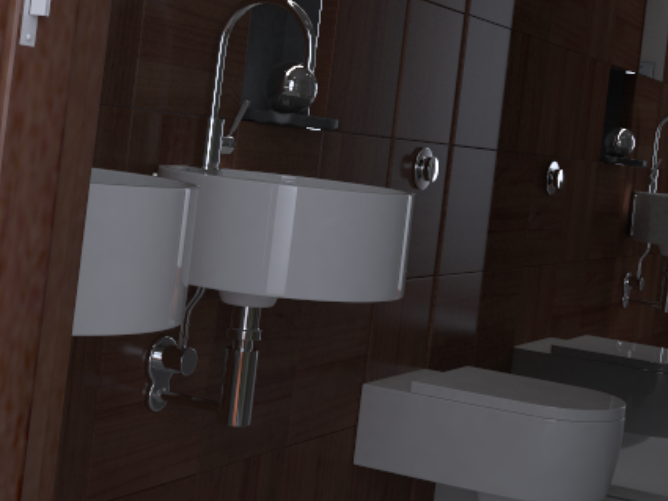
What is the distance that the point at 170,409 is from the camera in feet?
8.03

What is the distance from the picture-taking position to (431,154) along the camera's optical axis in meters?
3.22

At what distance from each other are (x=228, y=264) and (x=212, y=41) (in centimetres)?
49

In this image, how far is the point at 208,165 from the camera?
2.33 m

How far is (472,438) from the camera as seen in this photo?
2973 mm

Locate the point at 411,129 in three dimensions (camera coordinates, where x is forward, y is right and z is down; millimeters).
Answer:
(3128, 173, -272)

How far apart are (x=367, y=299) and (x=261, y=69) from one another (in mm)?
785

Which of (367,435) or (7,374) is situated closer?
(7,374)

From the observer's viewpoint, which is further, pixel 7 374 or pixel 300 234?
pixel 300 234

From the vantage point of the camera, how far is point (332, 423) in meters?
3.00

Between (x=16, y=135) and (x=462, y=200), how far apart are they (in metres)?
2.53

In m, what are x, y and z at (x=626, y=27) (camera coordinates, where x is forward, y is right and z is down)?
(3.43, 0.73, -0.56)

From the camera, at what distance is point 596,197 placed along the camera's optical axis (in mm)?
3474

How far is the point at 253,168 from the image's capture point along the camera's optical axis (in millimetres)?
2572

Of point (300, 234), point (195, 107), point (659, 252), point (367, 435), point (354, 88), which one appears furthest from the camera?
point (659, 252)

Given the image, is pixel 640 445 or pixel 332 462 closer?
pixel 332 462

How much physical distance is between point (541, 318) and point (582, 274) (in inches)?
6.2

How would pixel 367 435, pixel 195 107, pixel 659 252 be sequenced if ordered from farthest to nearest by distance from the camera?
pixel 659 252, pixel 367 435, pixel 195 107

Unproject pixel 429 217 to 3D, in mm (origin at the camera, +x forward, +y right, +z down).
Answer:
(3286, 226, -78)

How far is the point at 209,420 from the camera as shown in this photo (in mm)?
2567

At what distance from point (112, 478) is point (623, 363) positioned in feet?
5.10

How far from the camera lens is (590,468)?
2930 millimetres

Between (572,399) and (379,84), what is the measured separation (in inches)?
31.5
